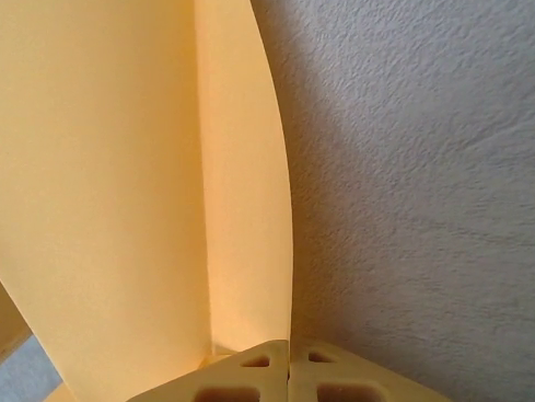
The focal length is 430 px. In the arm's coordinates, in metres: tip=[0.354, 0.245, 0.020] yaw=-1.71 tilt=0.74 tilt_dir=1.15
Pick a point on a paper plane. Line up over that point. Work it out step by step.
Paper plane: at (105, 183)
Where the gripper would land: (315, 341)
Offset right in the image: about -0.058 m
Offset up in the image: about 0.031 m
Image right, in the arm's axes = (cos(yaw), sin(yaw)) = (cos(-1.71), sin(-1.71)) = (-0.139, -0.990)
Image up, in the arm's axes = (-sin(yaw), cos(yaw)) = (0.990, -0.139)
Move = offset right * image right + offset up * image up = -0.058 * (-0.139, -0.990) + 0.031 * (0.990, -0.139) = (0.039, 0.053) m
Target = tip + move = (0.354, 0.245) + (0.039, 0.053) = (0.393, 0.298) m
Length of the move = sqrt(0.039^2 + 0.053^2) = 0.066 m
Lined up before the move (within 0.02 m)? 0.066 >= 0.02, so no
